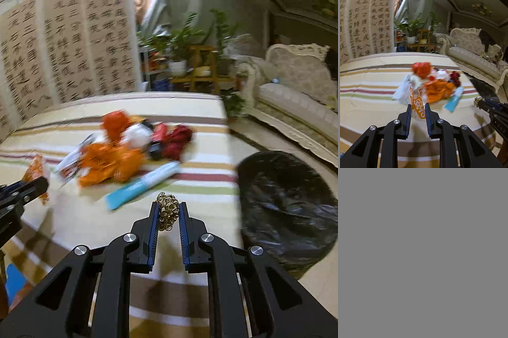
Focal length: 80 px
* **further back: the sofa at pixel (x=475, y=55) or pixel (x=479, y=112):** The sofa at pixel (x=475, y=55)
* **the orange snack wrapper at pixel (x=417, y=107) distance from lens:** 11.4 cm
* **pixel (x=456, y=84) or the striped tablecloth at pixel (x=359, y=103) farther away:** Pixel (x=456, y=84)
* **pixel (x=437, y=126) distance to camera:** 7.2 cm
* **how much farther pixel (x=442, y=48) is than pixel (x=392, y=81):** 138.0 cm
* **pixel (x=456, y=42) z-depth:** 183.8 cm
